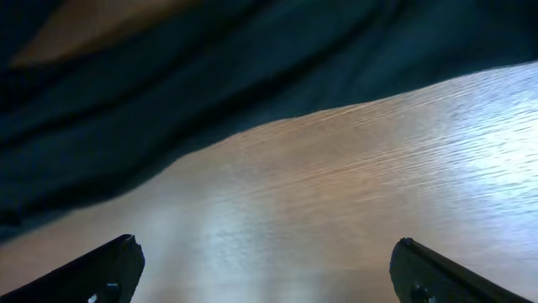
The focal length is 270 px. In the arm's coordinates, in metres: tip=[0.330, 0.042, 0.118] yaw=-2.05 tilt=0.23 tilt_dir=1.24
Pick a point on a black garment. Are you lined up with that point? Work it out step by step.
Black garment: at (245, 63)
Spot straight below the gripper: (305, 122)
Gap right in the image: about -0.045 m
Gap up in the image: about 0.042 m
Image right, in the arm's axes = (cos(yaw), sin(yaw)) = (cos(-2.05), sin(-2.05)) = (-0.461, -0.887)
Image up, in the arm's axes = (-sin(yaw), cos(yaw)) = (0.887, -0.461)
Move = gap right * image right + gap up * image up = -0.045 * (-0.461, -0.887) + 0.042 * (0.887, -0.461) = (0.058, 0.021) m
New position = tip + move = (0.330, 0.042) + (0.058, 0.021) = (0.388, 0.063) m
Distance to move = sqrt(0.058^2 + 0.021^2) = 0.062 m
Lined up (within 0.02 m)? 0.062 >= 0.02, so no
